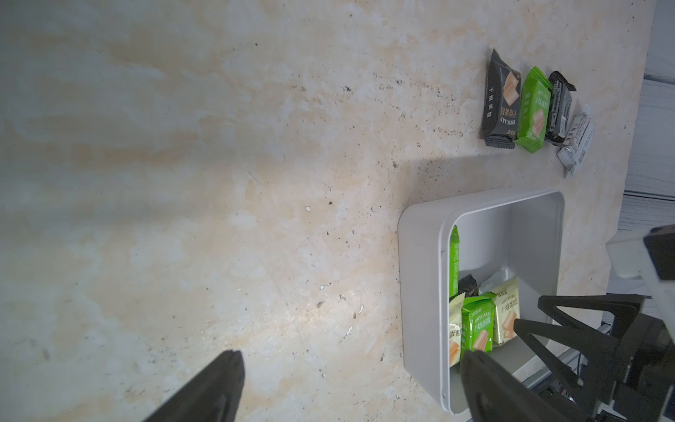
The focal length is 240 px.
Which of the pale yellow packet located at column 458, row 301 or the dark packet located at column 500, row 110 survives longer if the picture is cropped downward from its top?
the pale yellow packet
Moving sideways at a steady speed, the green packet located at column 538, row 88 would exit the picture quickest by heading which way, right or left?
right
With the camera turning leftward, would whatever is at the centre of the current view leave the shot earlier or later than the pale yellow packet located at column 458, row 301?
later
